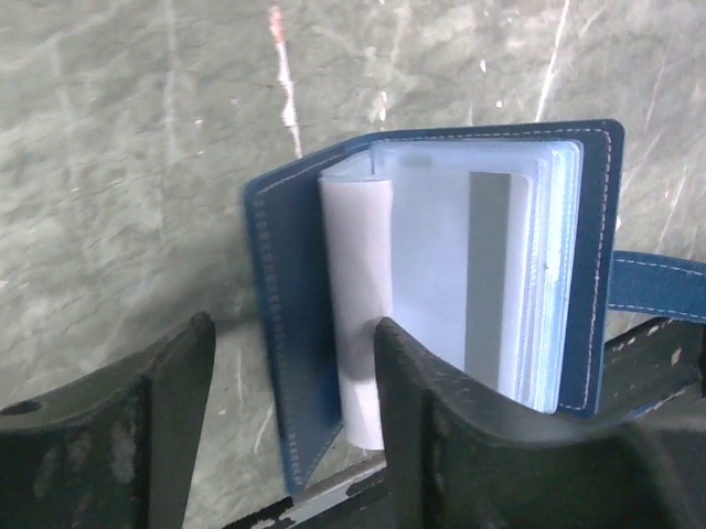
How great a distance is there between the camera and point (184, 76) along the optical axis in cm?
14.1

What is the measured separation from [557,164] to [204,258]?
0.112 metres

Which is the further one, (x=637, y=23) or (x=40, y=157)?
(x=637, y=23)

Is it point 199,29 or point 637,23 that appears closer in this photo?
point 199,29

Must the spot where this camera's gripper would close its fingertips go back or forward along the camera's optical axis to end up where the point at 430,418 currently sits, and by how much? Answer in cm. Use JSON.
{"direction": "back", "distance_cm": 6.8}

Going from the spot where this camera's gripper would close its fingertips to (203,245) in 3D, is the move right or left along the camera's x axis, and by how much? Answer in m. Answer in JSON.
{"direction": "left", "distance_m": 0.032}

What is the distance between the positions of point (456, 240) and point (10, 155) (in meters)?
0.130

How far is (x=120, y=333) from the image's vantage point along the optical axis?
0.499 feet

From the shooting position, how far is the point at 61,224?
13.5 centimetres

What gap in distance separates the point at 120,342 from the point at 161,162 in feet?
0.201

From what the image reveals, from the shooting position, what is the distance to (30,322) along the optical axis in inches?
5.41

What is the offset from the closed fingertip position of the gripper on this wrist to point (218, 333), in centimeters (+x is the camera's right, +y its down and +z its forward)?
(-3.0, 0.7, 2.1)

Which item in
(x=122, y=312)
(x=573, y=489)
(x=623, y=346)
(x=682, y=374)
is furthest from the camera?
(x=682, y=374)

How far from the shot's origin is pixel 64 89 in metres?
0.126

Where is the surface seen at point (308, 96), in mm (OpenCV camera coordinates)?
(-16, -57, 162)

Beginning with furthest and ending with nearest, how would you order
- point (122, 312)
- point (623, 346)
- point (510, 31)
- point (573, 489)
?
1. point (623, 346)
2. point (510, 31)
3. point (122, 312)
4. point (573, 489)

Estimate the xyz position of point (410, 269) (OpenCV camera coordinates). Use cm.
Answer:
(1.8, 0.2, 15.3)

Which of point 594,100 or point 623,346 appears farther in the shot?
point 623,346

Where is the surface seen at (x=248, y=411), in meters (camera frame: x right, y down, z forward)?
(-0.041, 0.058, 0.185)

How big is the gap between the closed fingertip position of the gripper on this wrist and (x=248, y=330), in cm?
3.4

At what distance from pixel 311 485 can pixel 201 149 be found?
0.502ft

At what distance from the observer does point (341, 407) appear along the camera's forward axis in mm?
166

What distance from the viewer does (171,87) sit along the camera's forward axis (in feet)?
0.458

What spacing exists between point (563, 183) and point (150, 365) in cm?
11.8

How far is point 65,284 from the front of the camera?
140 millimetres

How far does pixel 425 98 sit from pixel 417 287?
77 mm

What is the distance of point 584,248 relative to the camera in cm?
15.2
